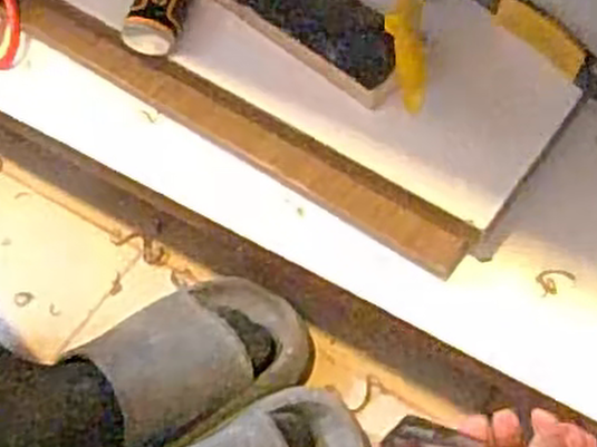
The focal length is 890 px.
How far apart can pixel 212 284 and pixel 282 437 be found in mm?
148

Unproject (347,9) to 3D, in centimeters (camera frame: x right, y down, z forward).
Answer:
(3.5, -15.1, 61.4)

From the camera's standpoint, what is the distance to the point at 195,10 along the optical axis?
0.636 meters

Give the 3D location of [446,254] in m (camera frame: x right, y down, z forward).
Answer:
(0.091, 0.018, 0.550)

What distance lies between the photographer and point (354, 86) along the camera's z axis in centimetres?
58.7

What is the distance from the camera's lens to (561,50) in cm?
59.5

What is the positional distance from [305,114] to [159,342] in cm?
18.6

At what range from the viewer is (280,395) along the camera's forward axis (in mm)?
644

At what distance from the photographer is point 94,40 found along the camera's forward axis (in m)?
0.686

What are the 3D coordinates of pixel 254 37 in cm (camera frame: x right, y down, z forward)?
(-3.1, -13.2, 62.3)

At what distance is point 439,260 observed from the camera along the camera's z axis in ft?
1.811

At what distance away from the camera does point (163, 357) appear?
617mm

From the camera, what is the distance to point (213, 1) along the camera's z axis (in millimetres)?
638

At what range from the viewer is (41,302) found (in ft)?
2.461
